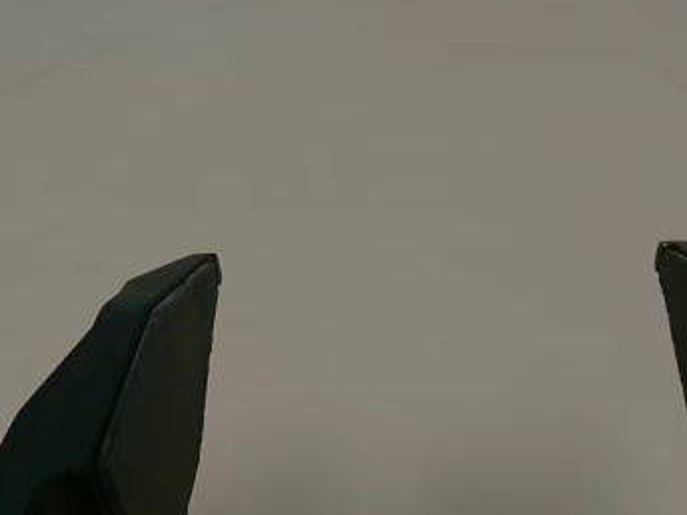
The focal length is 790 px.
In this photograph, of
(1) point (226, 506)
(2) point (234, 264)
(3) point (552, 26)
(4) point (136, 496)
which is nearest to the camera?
(4) point (136, 496)

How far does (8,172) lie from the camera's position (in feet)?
1.09

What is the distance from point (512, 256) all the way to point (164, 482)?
0.20 meters

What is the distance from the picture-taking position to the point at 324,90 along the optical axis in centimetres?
35.1

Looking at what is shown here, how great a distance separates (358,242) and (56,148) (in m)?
0.14

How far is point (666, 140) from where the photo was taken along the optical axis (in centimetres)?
30.9

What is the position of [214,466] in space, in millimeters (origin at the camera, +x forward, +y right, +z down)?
(233, -37, 61)

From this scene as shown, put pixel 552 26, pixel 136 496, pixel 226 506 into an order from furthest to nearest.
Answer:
pixel 552 26, pixel 226 506, pixel 136 496

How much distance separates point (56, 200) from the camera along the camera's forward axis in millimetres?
318

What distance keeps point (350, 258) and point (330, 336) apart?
34mm

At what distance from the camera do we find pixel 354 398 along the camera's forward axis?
0.801 feet

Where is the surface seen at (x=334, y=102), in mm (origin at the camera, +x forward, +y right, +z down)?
(343, -3, -67)

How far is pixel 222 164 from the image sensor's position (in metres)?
0.32

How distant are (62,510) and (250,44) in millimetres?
327

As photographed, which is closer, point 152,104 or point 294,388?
point 294,388

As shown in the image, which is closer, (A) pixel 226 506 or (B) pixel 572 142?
(A) pixel 226 506

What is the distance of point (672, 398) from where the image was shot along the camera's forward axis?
0.764ft

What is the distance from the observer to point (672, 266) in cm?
11.8

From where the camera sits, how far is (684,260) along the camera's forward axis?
11.4 cm

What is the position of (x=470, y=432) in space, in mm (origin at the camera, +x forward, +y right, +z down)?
(232, 38, 51)

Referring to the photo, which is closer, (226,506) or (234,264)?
(226,506)

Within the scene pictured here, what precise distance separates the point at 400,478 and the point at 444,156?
0.14m

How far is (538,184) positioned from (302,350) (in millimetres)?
113
